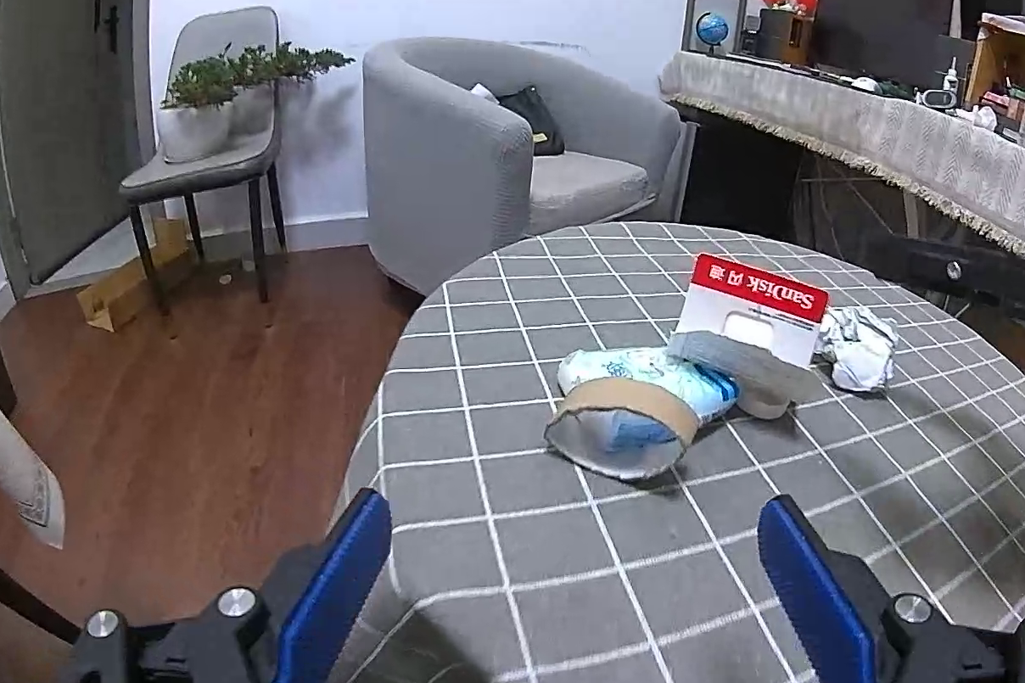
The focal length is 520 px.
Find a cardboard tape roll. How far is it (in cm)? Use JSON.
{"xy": [639, 435], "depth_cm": 21.5}
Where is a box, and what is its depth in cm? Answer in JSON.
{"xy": [172, 262], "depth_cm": 122.6}
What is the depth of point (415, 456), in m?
0.210
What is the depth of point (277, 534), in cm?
71.0
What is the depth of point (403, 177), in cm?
102.3
